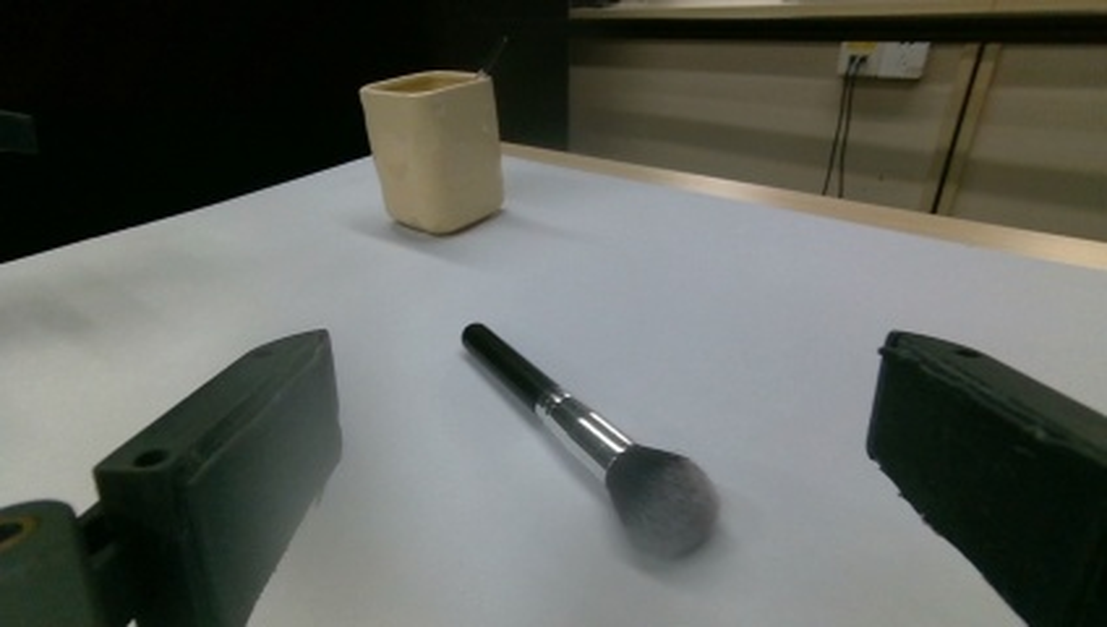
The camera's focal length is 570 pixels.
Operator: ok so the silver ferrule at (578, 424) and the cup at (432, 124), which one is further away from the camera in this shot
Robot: cup
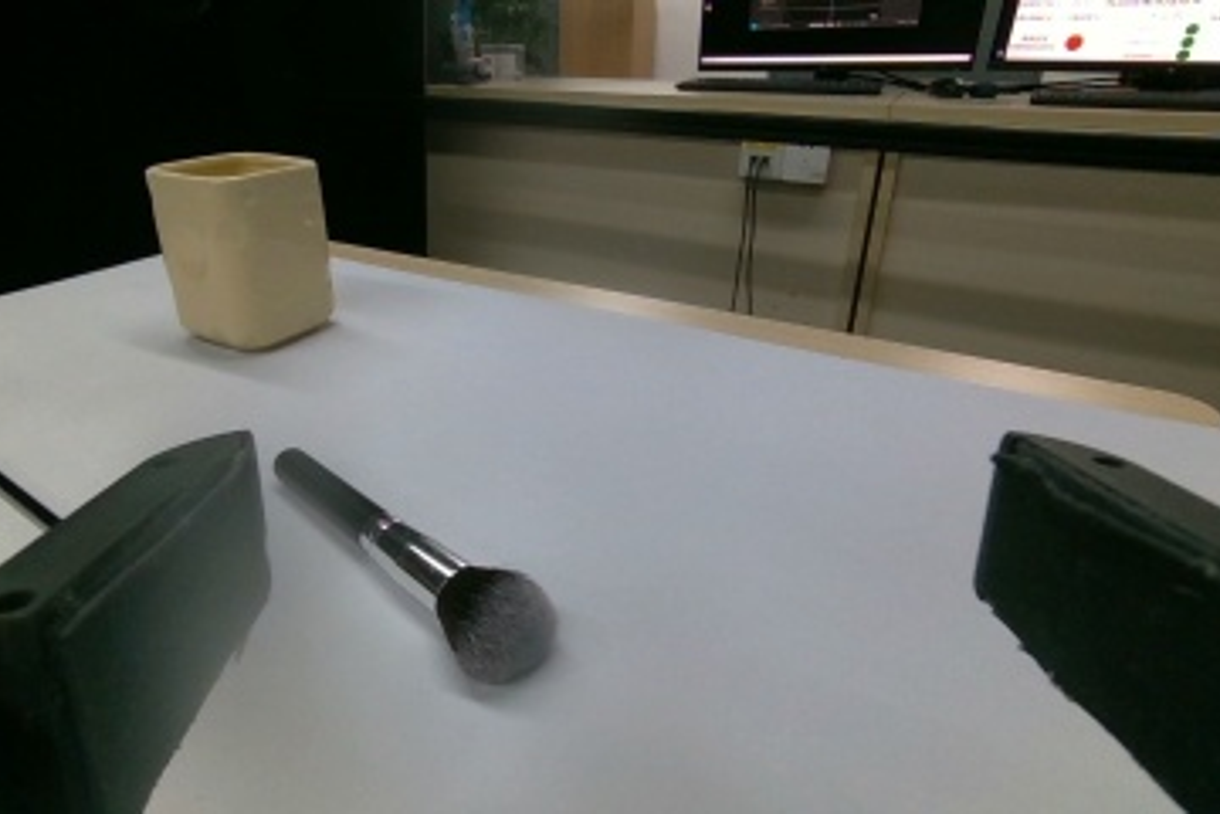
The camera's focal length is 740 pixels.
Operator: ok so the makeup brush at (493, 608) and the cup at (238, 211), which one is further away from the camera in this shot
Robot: cup
